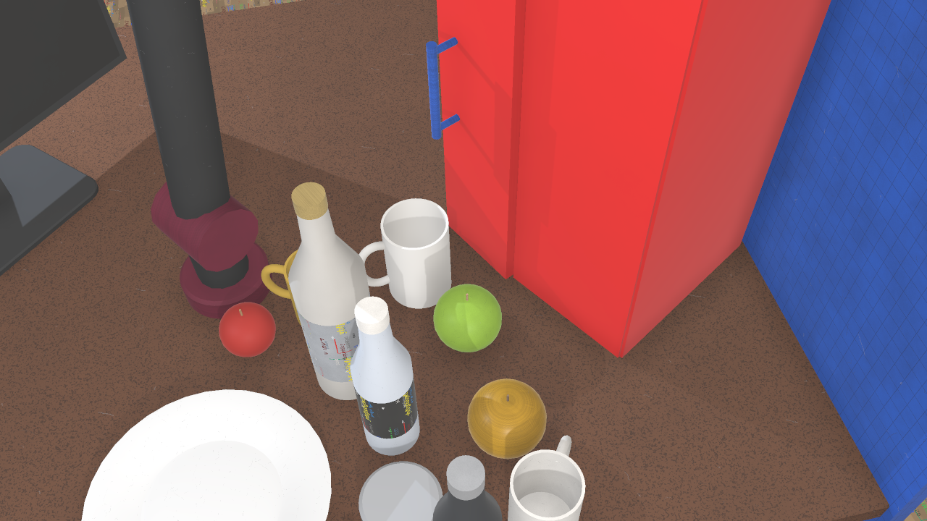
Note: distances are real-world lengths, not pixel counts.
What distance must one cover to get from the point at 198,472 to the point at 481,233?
42.4cm

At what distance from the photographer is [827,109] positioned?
0.860 m

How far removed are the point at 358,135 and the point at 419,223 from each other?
10.33 inches

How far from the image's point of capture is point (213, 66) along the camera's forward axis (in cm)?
133.8

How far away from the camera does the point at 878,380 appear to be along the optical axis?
861 mm

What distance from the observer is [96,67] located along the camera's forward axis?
3.868ft

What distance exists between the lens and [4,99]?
1077 millimetres

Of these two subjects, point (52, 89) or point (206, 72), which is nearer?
point (206, 72)

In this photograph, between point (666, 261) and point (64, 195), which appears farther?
point (64, 195)

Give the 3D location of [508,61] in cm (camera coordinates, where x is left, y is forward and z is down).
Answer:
(-4.3, 80.7, -18.8)

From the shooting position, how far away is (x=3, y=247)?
43.45 inches

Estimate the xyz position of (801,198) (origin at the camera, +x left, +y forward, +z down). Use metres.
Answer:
(-0.371, 0.941, -0.068)

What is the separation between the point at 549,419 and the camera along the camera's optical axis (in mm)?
949

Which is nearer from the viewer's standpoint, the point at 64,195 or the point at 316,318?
the point at 316,318

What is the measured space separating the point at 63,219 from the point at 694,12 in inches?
34.39

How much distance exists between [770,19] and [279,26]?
2.936 feet

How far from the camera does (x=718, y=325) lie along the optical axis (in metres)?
1.022
